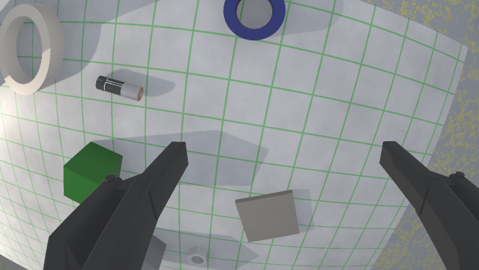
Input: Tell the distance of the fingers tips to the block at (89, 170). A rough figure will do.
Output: ~20 centimeters.
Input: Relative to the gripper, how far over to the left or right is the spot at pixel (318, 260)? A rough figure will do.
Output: Right: 6 centimeters.
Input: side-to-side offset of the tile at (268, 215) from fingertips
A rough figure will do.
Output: Left: 1 centimeter.
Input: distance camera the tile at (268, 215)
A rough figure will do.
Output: ~30 centimeters.
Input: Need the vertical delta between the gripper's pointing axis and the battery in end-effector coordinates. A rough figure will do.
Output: Up: 2 centimeters.
